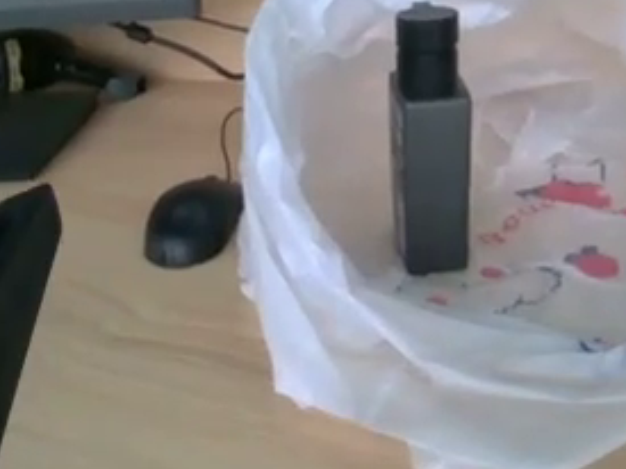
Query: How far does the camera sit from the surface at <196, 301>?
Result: around 407 millimeters
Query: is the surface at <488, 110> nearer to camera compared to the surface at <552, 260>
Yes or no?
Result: no
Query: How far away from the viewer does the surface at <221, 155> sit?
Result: around 588 millimeters
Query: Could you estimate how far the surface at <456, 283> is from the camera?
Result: around 407 millimeters
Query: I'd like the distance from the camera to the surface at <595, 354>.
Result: around 316 millimeters
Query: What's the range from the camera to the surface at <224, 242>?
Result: around 459 millimeters
